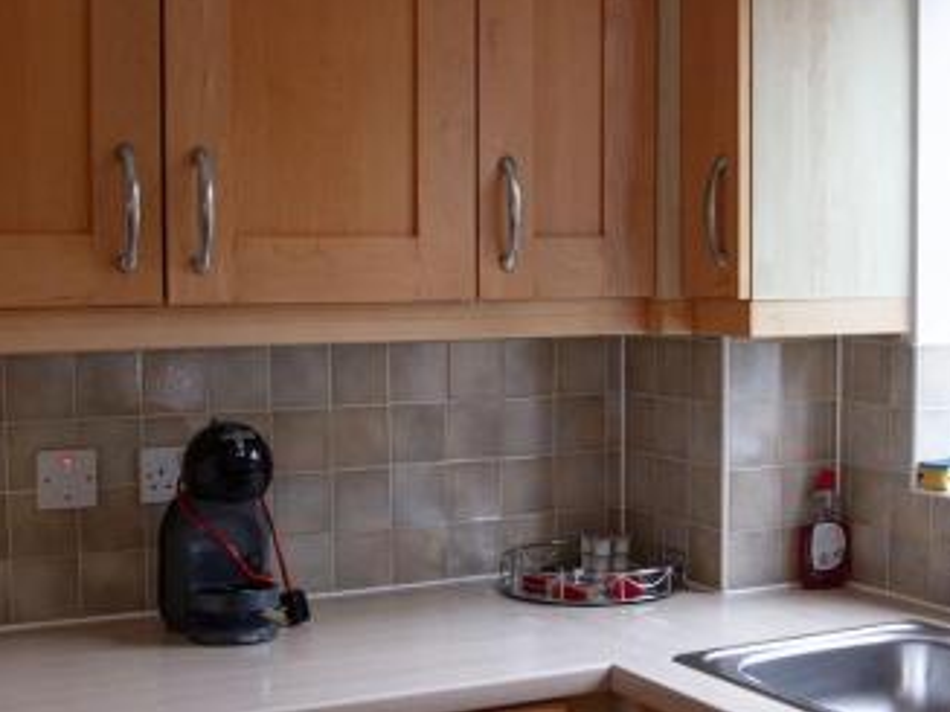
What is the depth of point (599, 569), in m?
2.658
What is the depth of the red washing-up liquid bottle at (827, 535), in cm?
269.3
